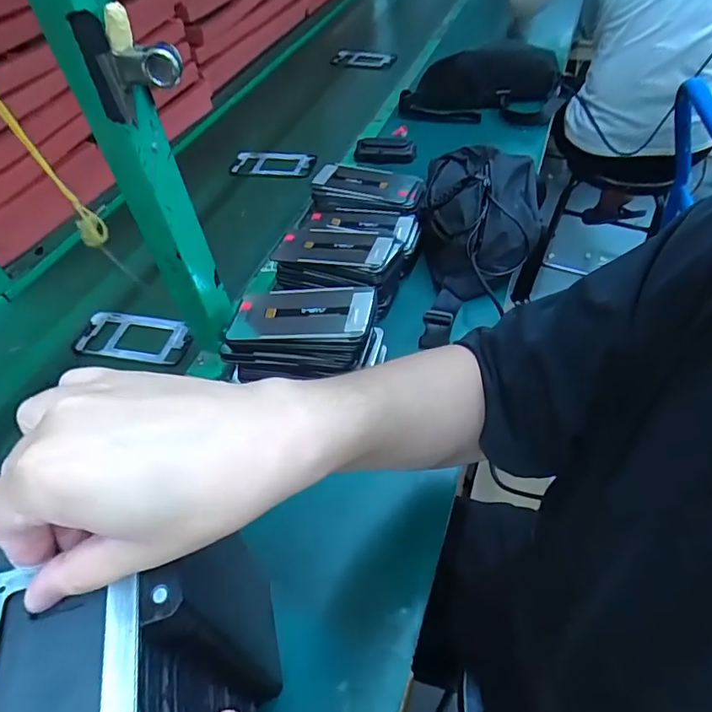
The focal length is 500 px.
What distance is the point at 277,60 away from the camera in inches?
52.27

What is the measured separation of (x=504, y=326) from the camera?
1.161ft

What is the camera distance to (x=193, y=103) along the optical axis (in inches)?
40.97

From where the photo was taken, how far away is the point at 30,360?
68.1cm

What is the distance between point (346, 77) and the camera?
1258mm

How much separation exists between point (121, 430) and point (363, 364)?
36.2 centimetres

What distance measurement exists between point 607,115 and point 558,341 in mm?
1227

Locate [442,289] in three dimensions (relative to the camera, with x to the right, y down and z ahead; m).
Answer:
(0.113, -0.087, 0.655)

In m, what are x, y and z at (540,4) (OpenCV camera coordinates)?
(0.482, -0.919, 1.312)

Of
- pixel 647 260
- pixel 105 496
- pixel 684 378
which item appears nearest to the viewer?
pixel 105 496

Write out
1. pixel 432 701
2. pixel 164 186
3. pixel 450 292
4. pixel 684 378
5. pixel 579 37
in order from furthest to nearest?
pixel 579 37 > pixel 432 701 > pixel 450 292 > pixel 164 186 > pixel 684 378

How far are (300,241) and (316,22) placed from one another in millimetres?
1348

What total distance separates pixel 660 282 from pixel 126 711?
32.1 cm

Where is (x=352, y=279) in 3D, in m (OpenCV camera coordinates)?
(-0.005, -0.096, 0.631)

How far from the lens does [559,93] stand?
1007mm

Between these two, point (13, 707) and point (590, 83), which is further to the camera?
point (590, 83)

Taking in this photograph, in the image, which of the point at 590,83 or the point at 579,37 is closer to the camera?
the point at 590,83

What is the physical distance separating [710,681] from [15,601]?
30.9cm

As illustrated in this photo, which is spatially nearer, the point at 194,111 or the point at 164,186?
the point at 164,186

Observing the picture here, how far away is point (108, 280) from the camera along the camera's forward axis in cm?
75.6

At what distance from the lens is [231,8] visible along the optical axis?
130.0 centimetres

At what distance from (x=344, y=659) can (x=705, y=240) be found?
0.39 m

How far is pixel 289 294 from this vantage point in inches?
21.85
